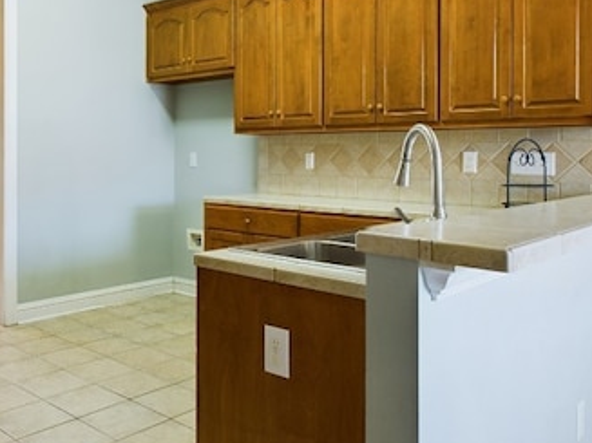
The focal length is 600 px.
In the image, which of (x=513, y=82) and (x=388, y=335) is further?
(x=513, y=82)

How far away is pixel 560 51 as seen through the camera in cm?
289

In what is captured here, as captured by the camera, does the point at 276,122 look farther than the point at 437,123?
Yes

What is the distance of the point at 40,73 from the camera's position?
393 centimetres

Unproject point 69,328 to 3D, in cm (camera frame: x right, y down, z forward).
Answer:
(-151, 71, 394)

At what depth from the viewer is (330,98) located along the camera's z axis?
3.62 m

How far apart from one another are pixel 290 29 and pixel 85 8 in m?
1.62

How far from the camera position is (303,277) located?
58.4 inches

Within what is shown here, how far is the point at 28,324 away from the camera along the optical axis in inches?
156

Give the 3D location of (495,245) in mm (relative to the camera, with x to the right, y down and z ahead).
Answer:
(343, 36, 1148)

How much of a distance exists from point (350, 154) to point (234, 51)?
3.48 ft

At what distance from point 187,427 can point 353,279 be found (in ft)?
5.17

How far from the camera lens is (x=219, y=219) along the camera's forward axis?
3.98 meters

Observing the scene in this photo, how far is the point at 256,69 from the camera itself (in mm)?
3934

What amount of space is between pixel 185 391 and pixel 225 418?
142 cm

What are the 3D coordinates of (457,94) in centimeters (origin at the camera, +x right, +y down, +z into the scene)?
(80, -66, 319)

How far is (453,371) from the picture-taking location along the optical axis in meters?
1.40

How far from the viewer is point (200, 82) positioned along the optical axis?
4703 mm

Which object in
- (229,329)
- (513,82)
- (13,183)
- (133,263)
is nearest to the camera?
(229,329)

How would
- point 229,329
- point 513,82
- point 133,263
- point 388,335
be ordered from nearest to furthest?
point 388,335 < point 229,329 < point 513,82 < point 133,263

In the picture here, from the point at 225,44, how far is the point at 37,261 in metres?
2.01

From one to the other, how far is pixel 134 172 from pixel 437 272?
12.4ft
